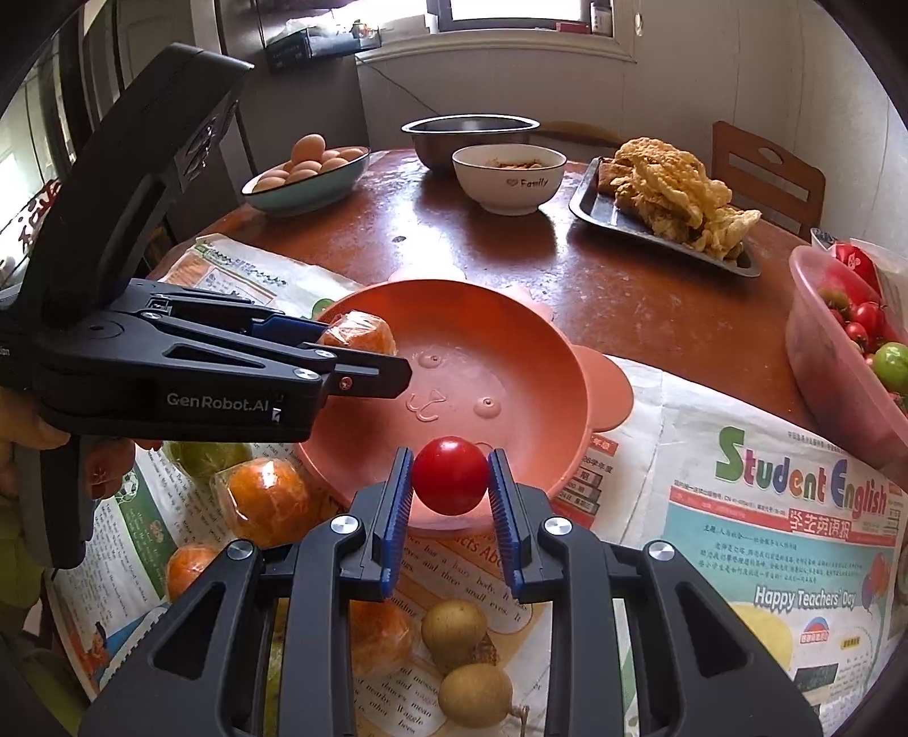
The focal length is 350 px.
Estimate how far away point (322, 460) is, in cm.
13.9
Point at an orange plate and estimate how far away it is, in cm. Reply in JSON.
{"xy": [496, 375], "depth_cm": 18.1}
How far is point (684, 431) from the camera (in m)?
0.149
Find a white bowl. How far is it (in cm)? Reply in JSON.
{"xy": [503, 190], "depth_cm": 28.1}
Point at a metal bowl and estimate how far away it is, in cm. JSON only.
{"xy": [436, 136], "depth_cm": 34.5}
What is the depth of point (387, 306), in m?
0.203
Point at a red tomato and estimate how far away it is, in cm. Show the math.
Pixel: (449, 477)
Endpoints: (415, 458), (484, 493)
Apparent size = sqrt((484 - 415)^2 + (493 - 458)^2) = 77 px
Physical size ≈ 2.5 cm
Distance from the camera = focal length * physical size / apparent size = 350 * 2.5 / 77 = 11.4 cm
